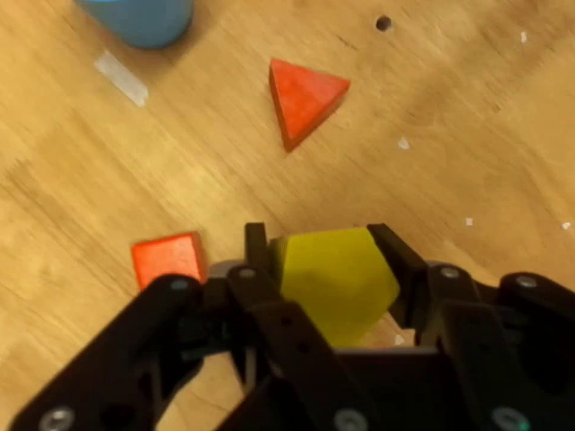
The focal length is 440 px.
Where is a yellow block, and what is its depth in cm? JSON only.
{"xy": [336, 277], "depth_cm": 14.1}
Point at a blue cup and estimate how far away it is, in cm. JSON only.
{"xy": [148, 23], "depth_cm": 23.9}
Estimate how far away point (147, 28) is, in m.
0.245
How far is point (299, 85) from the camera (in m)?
0.241
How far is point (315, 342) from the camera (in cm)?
8.9
